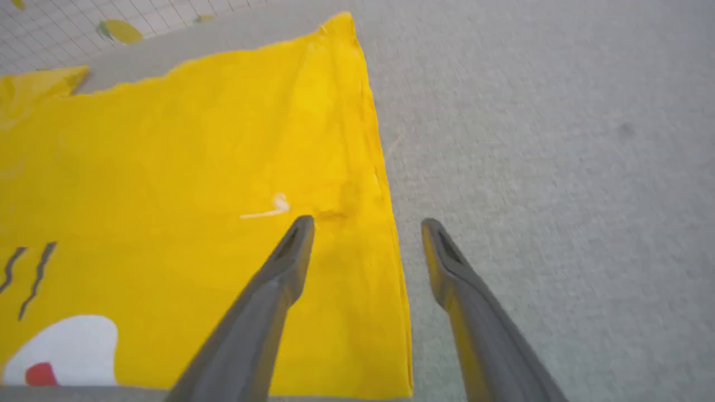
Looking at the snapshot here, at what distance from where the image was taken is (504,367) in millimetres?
55

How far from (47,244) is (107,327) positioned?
0.087 m

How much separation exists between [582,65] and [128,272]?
12.35 inches

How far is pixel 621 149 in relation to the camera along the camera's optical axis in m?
0.147

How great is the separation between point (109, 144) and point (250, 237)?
160 millimetres

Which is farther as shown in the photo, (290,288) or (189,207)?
(189,207)

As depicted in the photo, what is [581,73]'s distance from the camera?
0.578 ft

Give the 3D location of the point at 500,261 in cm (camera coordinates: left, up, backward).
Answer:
(-6.8, -2.9, -13.0)

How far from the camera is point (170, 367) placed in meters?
0.129

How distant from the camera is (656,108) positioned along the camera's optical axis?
0.513ft

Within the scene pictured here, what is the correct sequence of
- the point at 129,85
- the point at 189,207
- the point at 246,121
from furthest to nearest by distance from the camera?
the point at 129,85
the point at 246,121
the point at 189,207

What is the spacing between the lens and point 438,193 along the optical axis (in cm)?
14.8

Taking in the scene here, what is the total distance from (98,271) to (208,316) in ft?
0.272

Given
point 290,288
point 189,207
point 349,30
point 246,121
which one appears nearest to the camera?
point 290,288

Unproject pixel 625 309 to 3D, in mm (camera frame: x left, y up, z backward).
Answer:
(-115, -47, -113)

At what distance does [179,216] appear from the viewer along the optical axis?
16.5 centimetres

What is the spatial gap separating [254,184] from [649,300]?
20.3 centimetres

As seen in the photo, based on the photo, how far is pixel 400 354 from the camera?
4.54 inches

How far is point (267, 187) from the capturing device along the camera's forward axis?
164mm

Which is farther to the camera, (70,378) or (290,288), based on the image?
(70,378)

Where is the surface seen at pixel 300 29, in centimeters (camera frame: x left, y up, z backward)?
(5.3, 15.9, -25.4)

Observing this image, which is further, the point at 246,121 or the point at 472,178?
the point at 246,121

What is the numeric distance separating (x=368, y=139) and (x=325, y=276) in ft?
0.273
